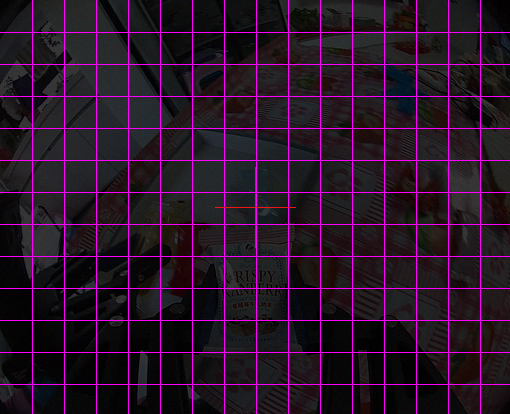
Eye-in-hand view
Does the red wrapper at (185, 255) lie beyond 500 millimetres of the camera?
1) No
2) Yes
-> 1) No
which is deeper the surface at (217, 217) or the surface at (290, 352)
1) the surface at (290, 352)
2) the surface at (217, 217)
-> 2) the surface at (217, 217)
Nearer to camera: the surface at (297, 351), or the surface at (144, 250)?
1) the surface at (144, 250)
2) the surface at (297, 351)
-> 2) the surface at (297, 351)
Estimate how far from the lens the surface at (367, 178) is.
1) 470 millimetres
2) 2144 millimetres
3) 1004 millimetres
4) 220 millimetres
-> 4) 220 millimetres
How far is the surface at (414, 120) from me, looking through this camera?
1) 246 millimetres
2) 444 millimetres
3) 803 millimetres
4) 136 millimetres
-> 1) 246 millimetres
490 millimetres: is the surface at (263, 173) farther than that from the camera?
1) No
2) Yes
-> 1) No
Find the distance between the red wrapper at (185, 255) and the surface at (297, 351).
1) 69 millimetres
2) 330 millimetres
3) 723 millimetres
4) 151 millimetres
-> 4) 151 millimetres
